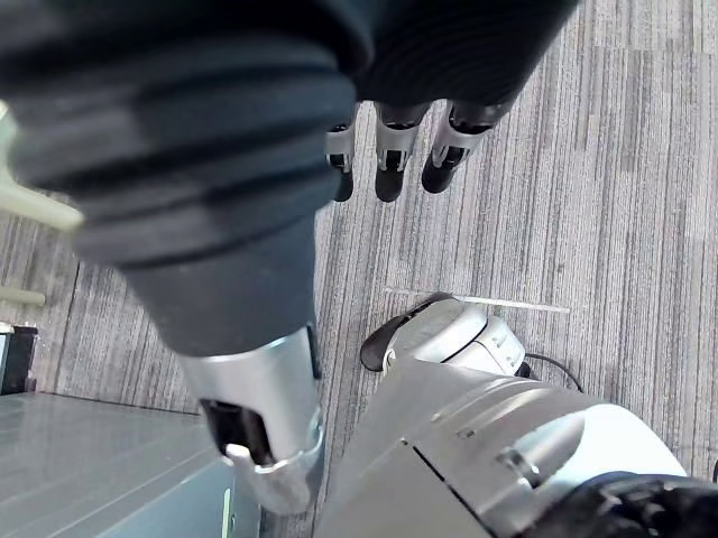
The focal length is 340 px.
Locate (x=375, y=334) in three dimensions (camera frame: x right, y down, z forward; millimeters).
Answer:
(44, 91, 584)

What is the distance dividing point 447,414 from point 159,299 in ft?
0.38

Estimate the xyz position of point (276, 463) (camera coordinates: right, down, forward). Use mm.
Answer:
(-15, 37, 68)

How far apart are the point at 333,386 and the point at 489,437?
1.670ft

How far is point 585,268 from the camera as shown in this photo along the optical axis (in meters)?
0.58

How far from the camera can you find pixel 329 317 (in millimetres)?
609

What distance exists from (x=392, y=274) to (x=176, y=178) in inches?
22.60

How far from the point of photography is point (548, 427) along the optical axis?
0.306 ft

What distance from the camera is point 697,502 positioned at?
0.213ft

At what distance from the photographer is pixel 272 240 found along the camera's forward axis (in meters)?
0.05

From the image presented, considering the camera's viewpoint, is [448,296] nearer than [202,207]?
No

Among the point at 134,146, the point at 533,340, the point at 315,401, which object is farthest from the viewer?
the point at 533,340

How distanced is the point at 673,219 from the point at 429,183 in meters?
0.64

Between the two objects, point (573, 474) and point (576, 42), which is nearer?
point (573, 474)

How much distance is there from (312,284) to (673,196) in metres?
0.79

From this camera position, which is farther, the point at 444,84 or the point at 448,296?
the point at 448,296

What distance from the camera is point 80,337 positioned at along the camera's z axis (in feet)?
2.15

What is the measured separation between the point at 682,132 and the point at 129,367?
1.10 meters

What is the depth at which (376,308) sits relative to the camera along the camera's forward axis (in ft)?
1.97

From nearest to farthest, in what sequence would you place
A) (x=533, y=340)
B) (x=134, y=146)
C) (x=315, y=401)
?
1. (x=134, y=146)
2. (x=315, y=401)
3. (x=533, y=340)

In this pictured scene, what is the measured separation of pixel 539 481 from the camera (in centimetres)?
8.4

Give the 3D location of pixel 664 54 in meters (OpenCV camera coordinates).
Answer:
(0.595, -0.431, 0.620)

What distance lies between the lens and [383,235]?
2.041ft
